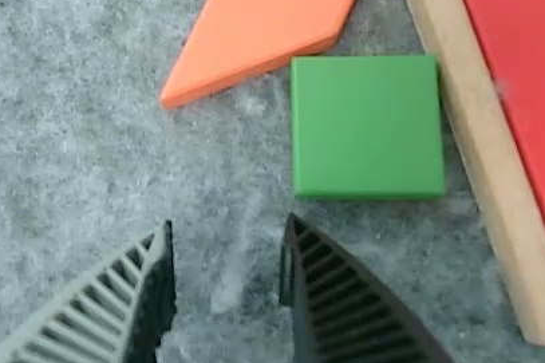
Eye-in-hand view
Is the green square small enough across to fit between gripper fingers set to 0.05 m?
yes
Considering only horizontal position, should the green square be moved right or left to be centred in the frame?
left
